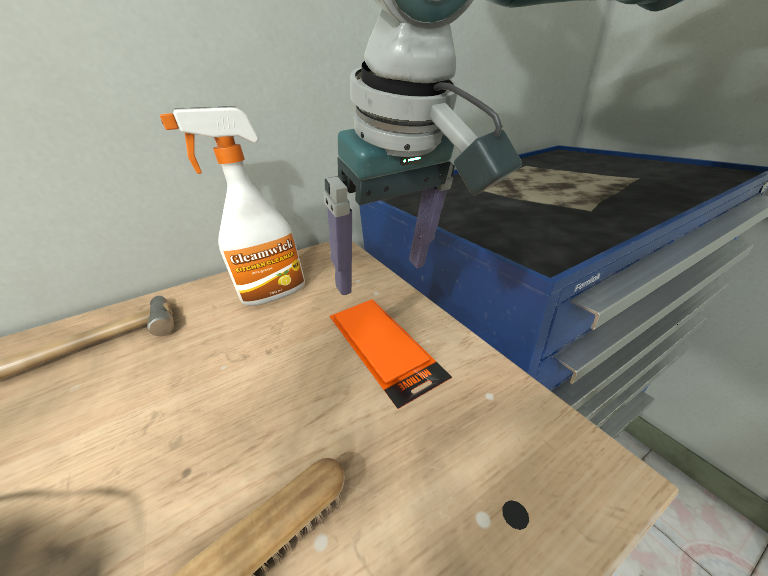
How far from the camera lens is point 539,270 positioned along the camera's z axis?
0.360m

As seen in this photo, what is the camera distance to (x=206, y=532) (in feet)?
0.766

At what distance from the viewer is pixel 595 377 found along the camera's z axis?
19.28 inches

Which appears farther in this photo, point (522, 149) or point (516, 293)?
point (522, 149)

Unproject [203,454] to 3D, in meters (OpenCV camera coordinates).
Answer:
(-0.168, 0.155, 0.286)

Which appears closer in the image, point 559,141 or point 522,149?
point 522,149

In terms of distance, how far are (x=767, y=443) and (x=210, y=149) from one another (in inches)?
59.12

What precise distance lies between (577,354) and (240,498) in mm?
419

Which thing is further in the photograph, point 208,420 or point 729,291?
point 729,291

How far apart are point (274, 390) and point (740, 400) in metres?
1.226

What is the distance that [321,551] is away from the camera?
21.9cm

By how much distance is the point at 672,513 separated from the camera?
3.073ft

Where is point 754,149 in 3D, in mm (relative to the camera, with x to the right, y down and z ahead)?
(818, -306, 675)

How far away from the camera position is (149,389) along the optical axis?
35.7cm

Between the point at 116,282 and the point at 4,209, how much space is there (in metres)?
0.156

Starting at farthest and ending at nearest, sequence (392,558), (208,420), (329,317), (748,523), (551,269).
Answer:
(748,523) > (329,317) > (551,269) > (208,420) > (392,558)

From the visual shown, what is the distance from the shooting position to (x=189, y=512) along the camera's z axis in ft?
0.806

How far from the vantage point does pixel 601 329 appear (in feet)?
1.468

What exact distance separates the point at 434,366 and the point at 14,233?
612 millimetres

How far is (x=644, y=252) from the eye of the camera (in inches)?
16.40

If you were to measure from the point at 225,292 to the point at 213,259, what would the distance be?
0.101 metres

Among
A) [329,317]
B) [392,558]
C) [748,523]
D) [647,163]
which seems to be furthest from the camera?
[748,523]

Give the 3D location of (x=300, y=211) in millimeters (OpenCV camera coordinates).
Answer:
(-172, -157, 629)
